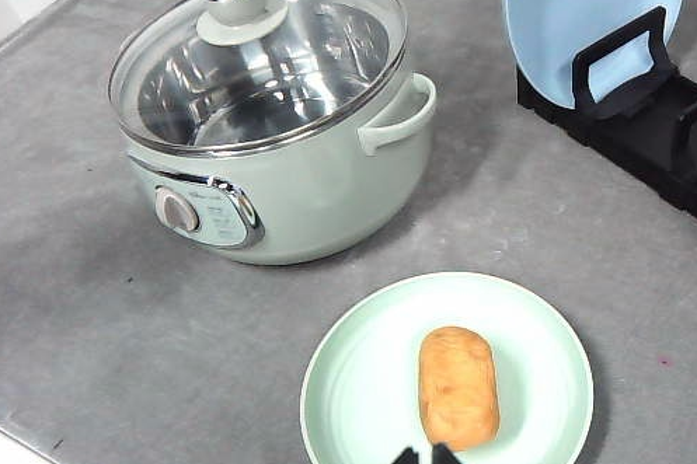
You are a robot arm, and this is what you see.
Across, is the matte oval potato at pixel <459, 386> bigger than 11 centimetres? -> no
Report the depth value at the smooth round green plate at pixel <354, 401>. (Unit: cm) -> approximately 45.5 centimetres
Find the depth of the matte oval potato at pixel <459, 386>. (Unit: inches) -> approximately 15.7 inches
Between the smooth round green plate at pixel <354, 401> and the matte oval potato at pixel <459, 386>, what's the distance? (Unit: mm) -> approximately 94 millimetres
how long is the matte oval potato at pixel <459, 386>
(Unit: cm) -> approximately 8.7 centimetres
